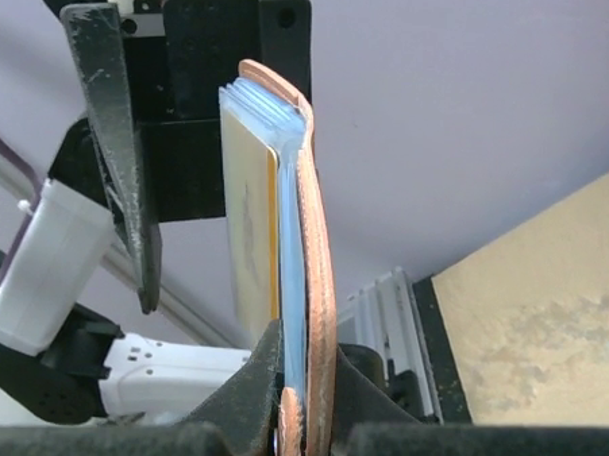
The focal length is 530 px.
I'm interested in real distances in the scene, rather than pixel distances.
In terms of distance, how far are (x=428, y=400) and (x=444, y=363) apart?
1.97 inches

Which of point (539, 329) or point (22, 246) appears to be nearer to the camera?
point (22, 246)

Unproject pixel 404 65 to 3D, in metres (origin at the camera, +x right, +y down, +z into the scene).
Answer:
(0.115, -0.187, 0.628)

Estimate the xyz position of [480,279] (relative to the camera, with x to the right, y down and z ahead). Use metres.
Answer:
(0.221, 0.066, 0.664)

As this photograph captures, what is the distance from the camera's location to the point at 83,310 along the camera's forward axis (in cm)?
46.5

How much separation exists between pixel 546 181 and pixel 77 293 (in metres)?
0.57

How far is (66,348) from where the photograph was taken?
43.8 cm

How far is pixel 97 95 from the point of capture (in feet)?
0.69

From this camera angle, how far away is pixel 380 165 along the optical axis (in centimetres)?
69.6

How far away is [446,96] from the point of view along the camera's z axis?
25.32 inches

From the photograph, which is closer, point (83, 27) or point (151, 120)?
point (83, 27)

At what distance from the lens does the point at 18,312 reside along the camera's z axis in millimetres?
413

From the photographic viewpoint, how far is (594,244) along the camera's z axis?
0.58 m

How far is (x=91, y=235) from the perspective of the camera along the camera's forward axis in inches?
15.37

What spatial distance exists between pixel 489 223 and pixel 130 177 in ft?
1.99

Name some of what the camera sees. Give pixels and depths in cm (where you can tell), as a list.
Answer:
- card (250, 231)
- pink leather (320, 281): 8.7 cm

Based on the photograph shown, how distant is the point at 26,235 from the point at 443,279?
1.687 feet
